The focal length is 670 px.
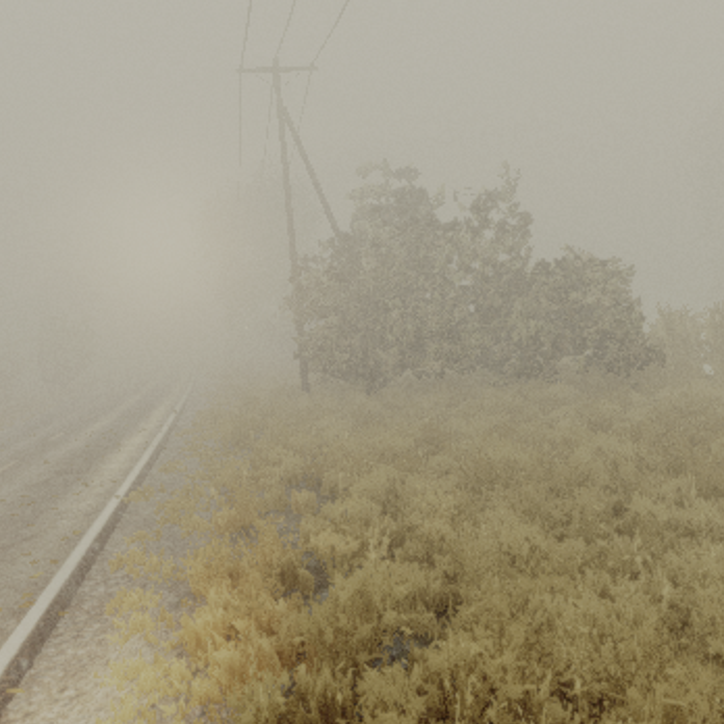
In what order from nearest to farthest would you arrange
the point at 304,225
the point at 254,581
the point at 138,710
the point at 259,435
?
1. the point at 138,710
2. the point at 254,581
3. the point at 259,435
4. the point at 304,225

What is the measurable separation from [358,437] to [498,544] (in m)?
5.59

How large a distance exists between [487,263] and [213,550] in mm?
13275

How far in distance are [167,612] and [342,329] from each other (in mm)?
14659

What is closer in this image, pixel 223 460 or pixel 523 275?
pixel 223 460

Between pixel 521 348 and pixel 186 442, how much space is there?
8.97 meters

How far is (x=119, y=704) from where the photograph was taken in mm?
5130

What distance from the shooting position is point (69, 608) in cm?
700

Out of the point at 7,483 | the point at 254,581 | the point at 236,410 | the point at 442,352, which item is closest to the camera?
the point at 254,581

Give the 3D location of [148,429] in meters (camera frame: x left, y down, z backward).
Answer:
(6.65, 2.09, -19.81)

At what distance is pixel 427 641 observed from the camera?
594cm

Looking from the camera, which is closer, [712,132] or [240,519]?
[240,519]

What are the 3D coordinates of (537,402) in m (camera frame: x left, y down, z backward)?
(-3.65, 0.86, -15.20)

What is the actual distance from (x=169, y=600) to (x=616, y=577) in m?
4.40

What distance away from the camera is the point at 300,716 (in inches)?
172

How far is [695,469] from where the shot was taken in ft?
27.1

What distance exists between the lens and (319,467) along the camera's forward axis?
11.4 meters

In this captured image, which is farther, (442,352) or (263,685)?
(442,352)

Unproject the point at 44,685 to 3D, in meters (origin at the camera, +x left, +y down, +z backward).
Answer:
(2.73, 2.77, -5.45)

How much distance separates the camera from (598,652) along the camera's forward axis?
508 centimetres
